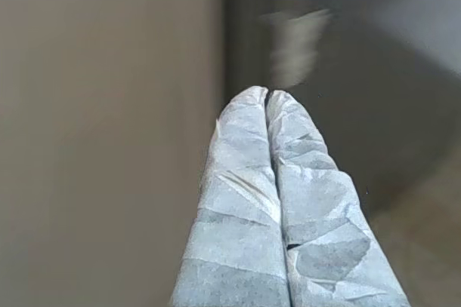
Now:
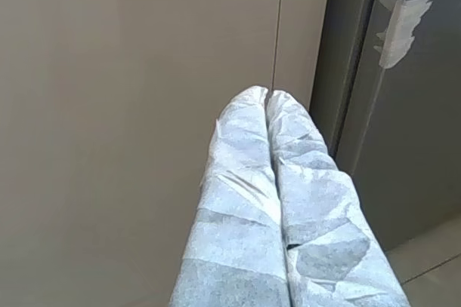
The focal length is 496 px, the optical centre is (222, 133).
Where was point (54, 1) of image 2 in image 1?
out of view
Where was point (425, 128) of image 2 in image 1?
[337, 134]
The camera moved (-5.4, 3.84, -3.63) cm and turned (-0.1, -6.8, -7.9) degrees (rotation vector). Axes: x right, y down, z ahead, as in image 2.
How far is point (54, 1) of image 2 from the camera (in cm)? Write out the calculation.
Match in image 1: out of view, so can't triangulate
Depth by eye ~ 45.2 cm
